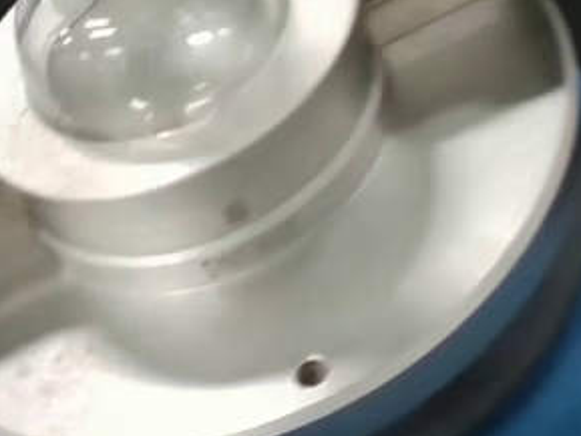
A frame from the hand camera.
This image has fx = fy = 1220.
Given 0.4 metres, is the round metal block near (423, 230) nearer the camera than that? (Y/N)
Y
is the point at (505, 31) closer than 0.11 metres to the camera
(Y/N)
N
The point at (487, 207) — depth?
~0.223 metres
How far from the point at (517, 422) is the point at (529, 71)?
~0.067 metres
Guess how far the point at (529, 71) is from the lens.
~0.240 metres
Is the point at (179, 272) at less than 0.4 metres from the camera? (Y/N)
Y
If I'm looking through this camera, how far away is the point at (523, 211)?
~0.221 metres
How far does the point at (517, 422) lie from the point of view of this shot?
~0.233 metres
